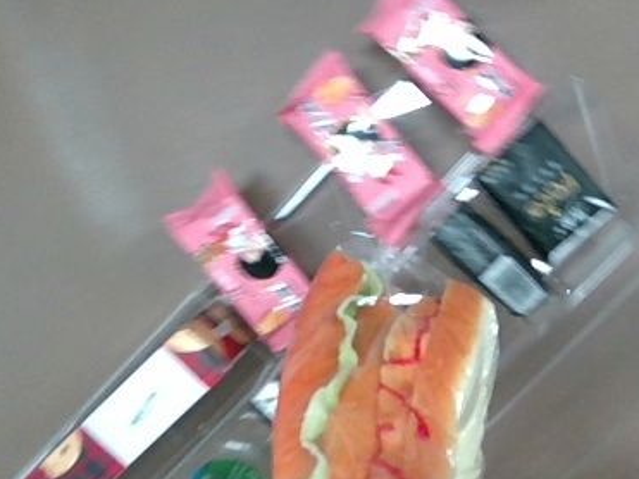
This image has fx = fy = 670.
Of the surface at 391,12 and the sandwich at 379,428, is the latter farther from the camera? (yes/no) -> No.
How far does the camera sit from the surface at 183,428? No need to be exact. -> It's about 51 centimetres away.
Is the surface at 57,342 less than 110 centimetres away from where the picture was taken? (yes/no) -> Yes.
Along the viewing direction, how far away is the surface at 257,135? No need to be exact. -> It's roughly 52 centimetres from the lens.
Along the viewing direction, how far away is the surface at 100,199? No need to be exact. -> It's 54 centimetres away.
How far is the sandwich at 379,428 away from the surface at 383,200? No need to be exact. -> Somewhere around 32 centimetres.
